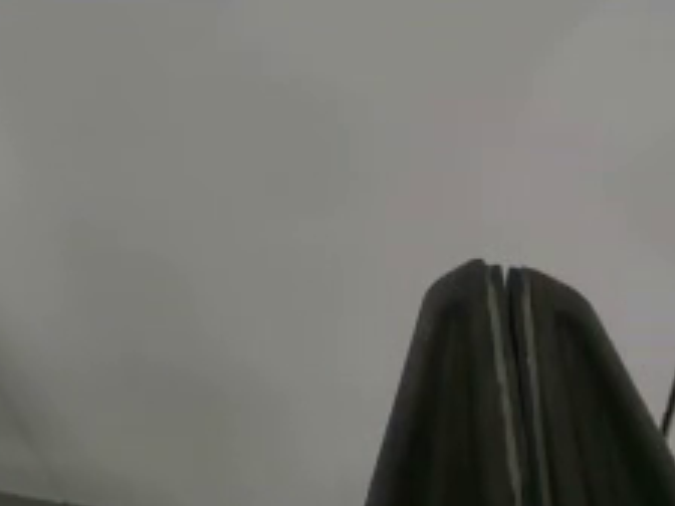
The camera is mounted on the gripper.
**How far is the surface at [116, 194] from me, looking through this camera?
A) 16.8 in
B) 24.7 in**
A

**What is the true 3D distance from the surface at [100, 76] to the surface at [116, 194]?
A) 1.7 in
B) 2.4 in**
B

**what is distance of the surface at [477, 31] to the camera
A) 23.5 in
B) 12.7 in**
B

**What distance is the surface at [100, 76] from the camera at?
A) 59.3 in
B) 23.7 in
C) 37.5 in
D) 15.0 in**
D

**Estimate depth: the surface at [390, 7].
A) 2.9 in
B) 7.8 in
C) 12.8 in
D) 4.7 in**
C

